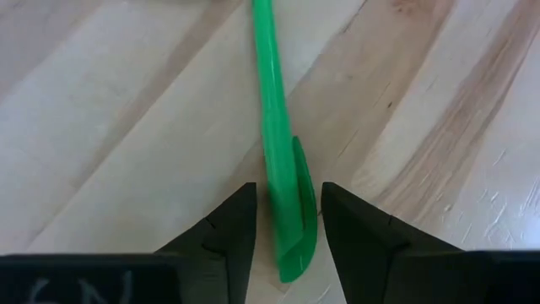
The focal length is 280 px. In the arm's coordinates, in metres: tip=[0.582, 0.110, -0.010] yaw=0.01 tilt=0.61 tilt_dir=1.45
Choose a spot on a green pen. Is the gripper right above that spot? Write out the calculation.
Green pen: pixel (272, 144)
Spot straight below the gripper: (295, 196)
Gap right in the image ≈ -0.010 m
Gap up in the image ≈ 0.019 m
Image right, in the arm's axes = (cos(yaw), sin(yaw)) = (cos(0.01), sin(0.01)) = (1.000, 0.010)
Image up, in the arm's axes = (-sin(yaw), cos(yaw)) = (-0.010, 1.000)
Move = gap right × image right + gap up × image up = -0.010 × (1.000, 0.010) + 0.019 × (-0.010, 1.000) = (-0.010, 0.019) m
New position = tip + move = (0.582, 0.110) + (-0.010, 0.019) = (0.572, 0.129) m
Distance to move = √((-0.010)² + 0.019²) = 0.021 m
Lined up (within 0.02 m)? 0.021 ≥ 0.02, so no
